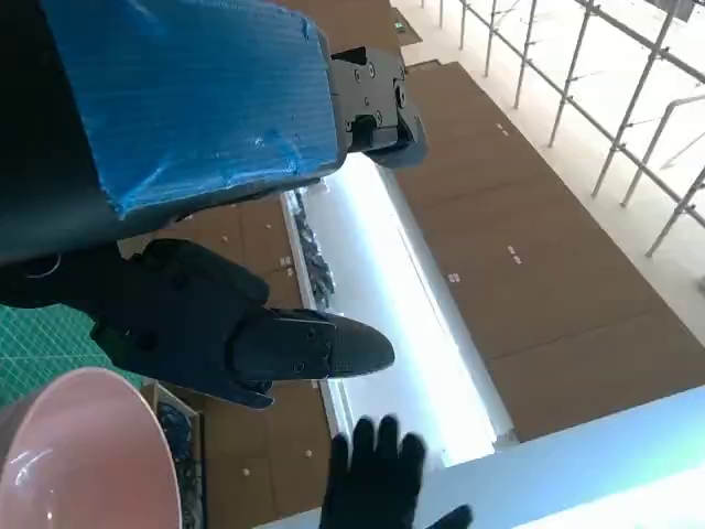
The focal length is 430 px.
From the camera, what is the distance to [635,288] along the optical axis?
181.0 centimetres

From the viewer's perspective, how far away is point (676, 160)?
2.42 metres

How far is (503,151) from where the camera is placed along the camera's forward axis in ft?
7.89

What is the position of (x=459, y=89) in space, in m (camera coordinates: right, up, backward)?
(0.706, 1.152, -2.793)

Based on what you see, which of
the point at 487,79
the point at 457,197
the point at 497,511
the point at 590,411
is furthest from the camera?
the point at 487,79

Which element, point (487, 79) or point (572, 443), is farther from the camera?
point (487, 79)

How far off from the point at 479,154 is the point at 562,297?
971 millimetres

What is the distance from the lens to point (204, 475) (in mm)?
1651

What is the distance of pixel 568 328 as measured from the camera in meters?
1.75

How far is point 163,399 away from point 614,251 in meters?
1.98

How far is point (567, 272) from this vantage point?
190.1 cm

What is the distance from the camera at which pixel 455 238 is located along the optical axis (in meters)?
2.11

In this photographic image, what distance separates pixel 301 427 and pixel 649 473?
1.19 meters

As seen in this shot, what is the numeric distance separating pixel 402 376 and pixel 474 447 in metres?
0.46

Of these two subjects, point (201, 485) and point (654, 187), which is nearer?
point (201, 485)

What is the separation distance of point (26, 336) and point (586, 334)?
1.84 meters

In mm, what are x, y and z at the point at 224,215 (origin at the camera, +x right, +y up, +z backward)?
(-740, 302, -2519)

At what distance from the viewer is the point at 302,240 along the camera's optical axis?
266.5 cm

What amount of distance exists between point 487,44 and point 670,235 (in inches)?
84.55

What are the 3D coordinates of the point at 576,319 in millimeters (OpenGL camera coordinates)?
(930, -213, -1771)

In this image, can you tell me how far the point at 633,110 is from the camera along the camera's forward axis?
2.55 m

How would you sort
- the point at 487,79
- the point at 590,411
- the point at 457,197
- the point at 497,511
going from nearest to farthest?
the point at 497,511
the point at 590,411
the point at 457,197
the point at 487,79
